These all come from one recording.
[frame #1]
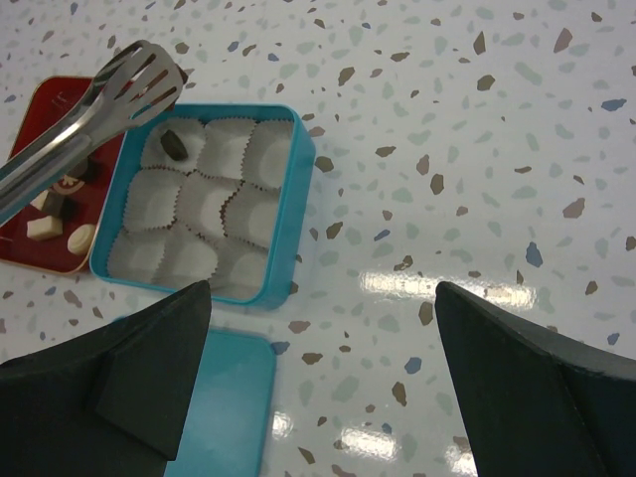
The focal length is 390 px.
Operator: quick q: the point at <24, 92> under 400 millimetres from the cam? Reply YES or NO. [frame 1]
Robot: NO
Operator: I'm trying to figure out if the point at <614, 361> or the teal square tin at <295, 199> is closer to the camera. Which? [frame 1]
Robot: the point at <614, 361>
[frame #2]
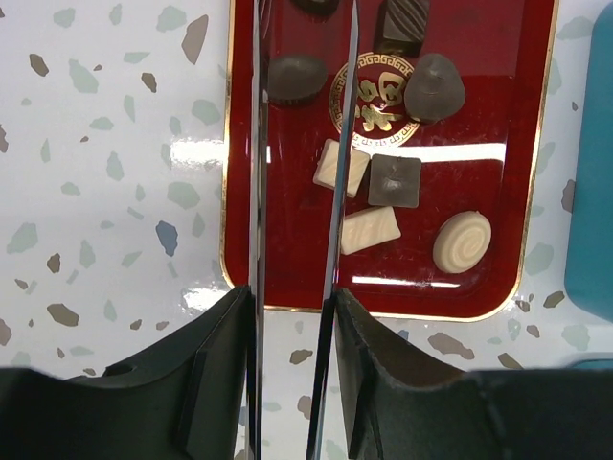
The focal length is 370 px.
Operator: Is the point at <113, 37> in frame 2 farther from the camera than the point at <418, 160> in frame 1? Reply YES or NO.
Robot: NO
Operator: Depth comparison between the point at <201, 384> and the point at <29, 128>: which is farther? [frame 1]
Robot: the point at <29, 128>
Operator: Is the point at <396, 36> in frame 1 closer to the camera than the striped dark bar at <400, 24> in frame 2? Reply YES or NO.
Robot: NO
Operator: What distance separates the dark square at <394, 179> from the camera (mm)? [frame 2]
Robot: 200 millimetres
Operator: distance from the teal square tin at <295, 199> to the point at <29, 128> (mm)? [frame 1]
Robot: 384 millimetres
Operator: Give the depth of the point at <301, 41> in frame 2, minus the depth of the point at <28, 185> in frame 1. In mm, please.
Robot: -37 millimetres
